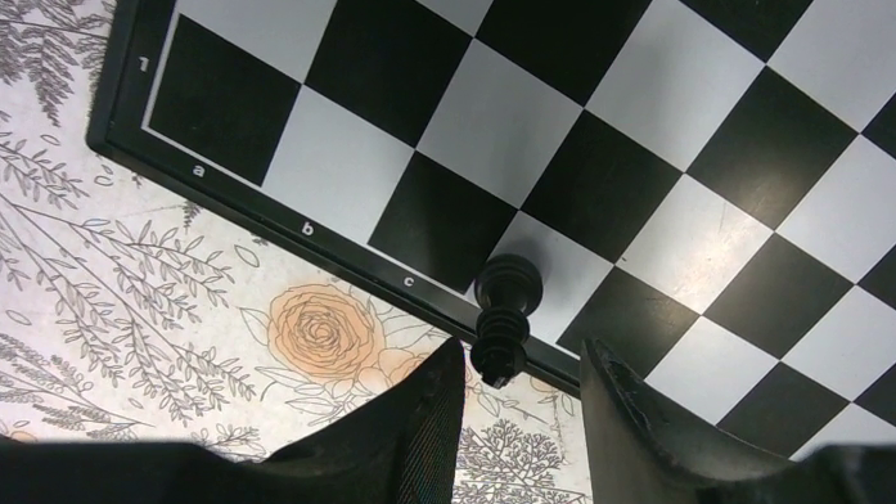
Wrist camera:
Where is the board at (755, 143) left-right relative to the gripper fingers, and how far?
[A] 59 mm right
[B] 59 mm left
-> [A]
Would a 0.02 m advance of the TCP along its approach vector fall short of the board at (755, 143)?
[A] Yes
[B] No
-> [A]
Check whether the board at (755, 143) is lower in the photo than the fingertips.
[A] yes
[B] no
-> [B]
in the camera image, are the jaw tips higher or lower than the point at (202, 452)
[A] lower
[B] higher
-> [B]
